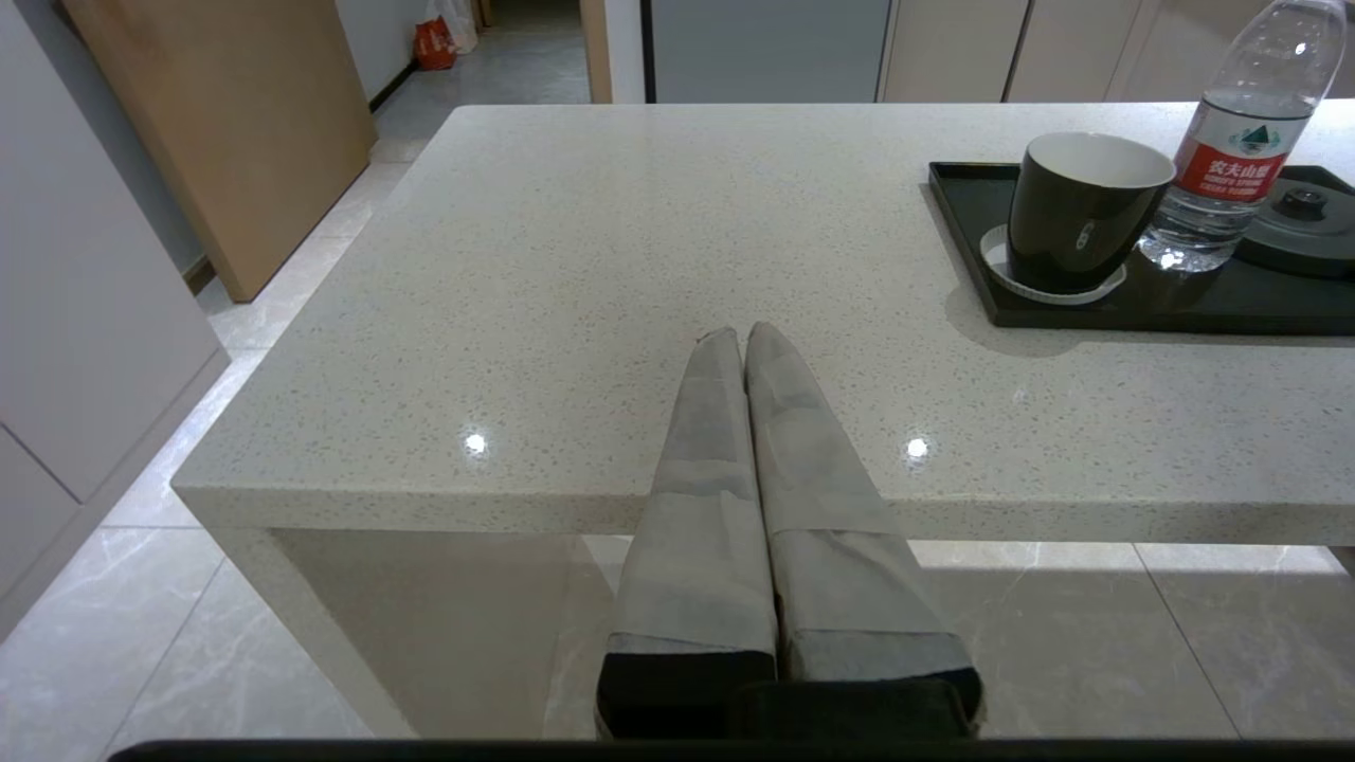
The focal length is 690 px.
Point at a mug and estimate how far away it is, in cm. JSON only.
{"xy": [1079, 205], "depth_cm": 44.0}
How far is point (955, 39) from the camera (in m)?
1.800
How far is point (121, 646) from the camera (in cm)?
113.2
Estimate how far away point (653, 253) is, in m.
0.567
